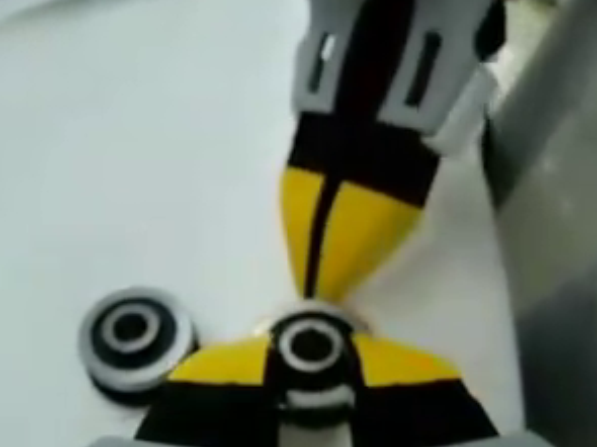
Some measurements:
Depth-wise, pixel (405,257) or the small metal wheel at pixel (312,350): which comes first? The small metal wheel at pixel (312,350)
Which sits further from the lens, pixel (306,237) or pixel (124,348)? Pixel (306,237)
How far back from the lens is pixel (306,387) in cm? Approximately 12.6 centimetres
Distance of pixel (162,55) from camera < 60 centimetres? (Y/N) Y
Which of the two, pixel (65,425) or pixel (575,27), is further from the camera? Pixel (575,27)
